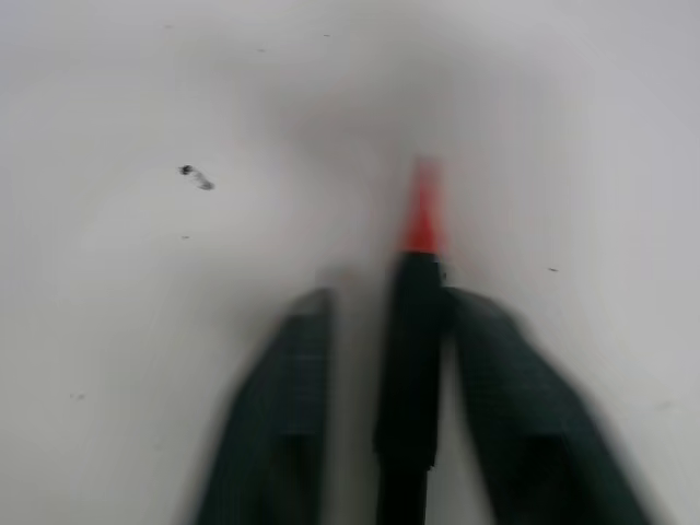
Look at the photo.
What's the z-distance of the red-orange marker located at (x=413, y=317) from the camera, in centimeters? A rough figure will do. 9 cm
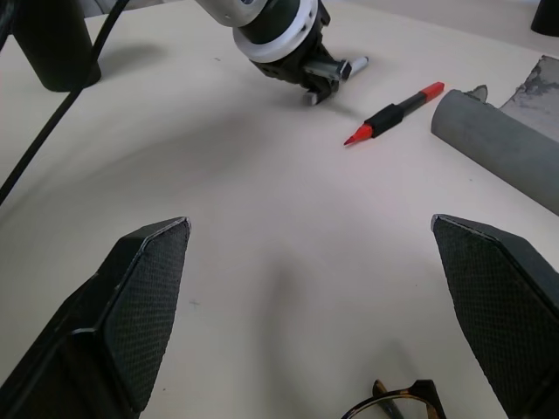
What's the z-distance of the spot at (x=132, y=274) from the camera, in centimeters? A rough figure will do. 7 cm
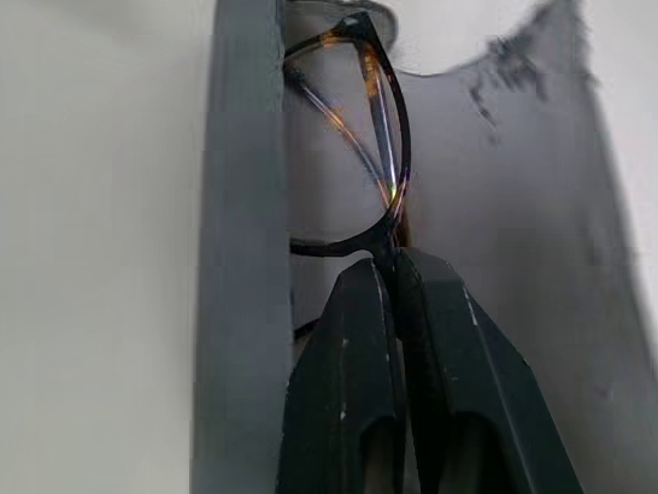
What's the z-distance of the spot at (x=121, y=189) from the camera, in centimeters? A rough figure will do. 13 cm
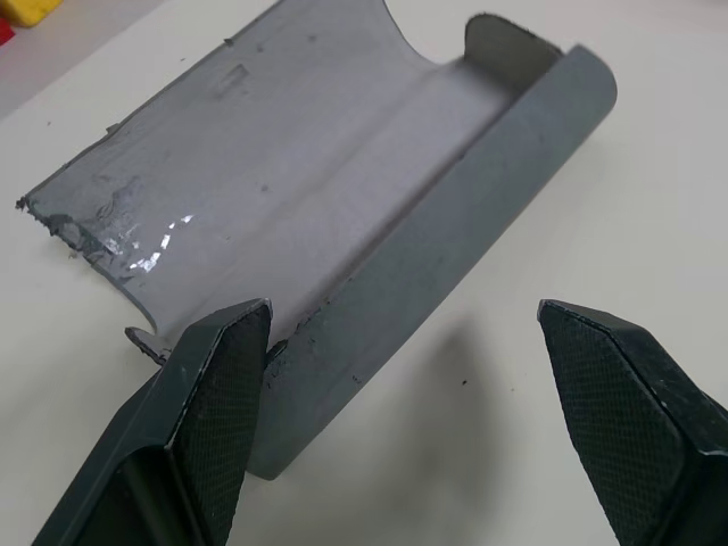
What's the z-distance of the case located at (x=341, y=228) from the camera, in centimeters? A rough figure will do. 15 cm
